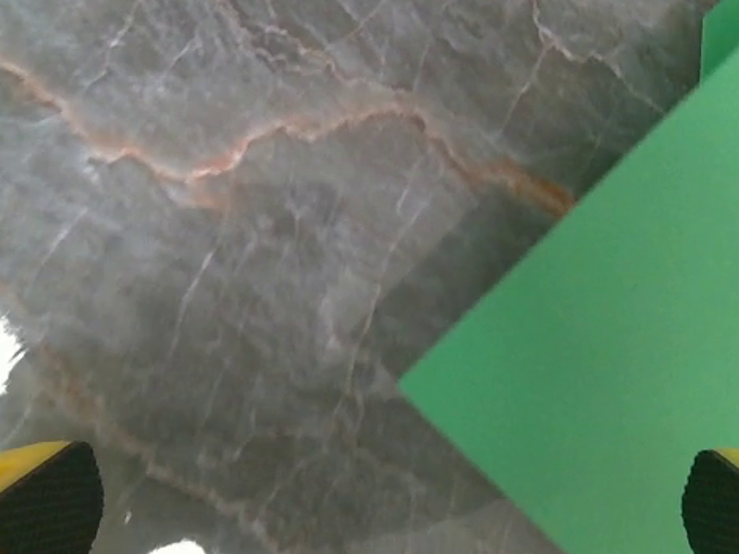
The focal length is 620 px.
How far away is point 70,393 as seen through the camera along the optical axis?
0.110 meters

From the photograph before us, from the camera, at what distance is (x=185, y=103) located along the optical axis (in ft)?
0.360

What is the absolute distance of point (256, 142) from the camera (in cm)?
11.2

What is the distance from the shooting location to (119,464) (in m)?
0.112

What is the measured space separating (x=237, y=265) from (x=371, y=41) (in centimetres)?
4.9

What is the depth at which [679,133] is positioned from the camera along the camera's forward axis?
3.85 inches

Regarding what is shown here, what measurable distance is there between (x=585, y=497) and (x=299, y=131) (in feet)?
0.275

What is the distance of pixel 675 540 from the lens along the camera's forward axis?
0.116 m

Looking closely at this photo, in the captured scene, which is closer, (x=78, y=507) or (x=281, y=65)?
(x=78, y=507)

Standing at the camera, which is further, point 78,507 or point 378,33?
point 378,33

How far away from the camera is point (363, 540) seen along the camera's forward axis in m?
0.120

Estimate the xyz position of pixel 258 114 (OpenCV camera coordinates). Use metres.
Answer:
(-0.020, -0.030, 0.112)

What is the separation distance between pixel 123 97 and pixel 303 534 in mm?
86

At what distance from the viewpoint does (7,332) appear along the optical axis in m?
0.107

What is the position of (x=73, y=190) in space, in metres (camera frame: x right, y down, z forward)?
(-0.051, -0.015, 0.108)

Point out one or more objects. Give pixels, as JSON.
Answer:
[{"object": "paper", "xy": [701, 311]}]

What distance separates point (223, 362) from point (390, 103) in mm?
57
